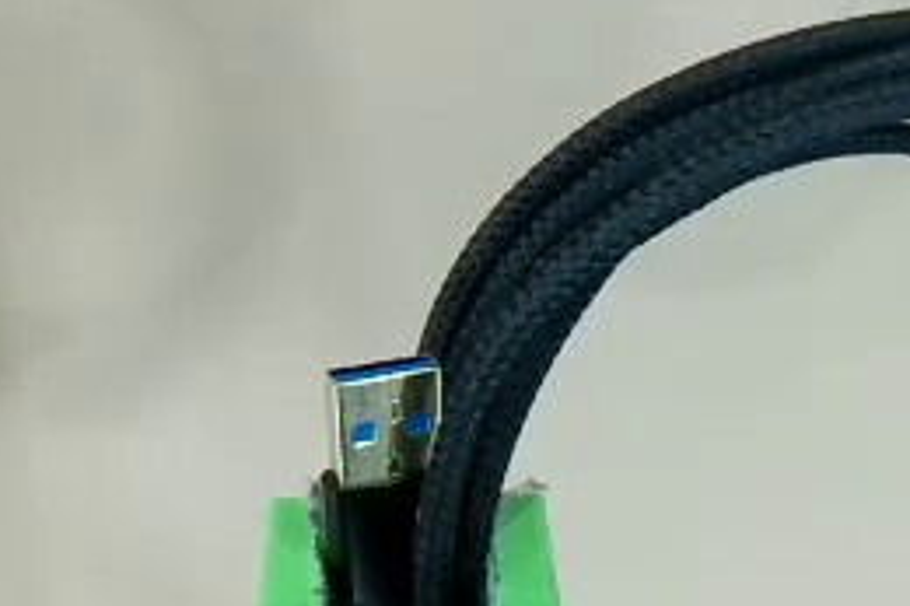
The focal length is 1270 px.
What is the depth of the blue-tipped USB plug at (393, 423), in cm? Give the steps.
Actual size ≈ 1.1 cm
Edges: (334, 423), (439, 423)
Apparent size = 439 - 334 = 105 px
Depth = focal length × actual size / apparent size = 1270 × 1.1 / 105 = 13.3 cm
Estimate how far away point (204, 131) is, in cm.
37.8
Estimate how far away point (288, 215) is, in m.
0.379
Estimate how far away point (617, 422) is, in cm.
38.0
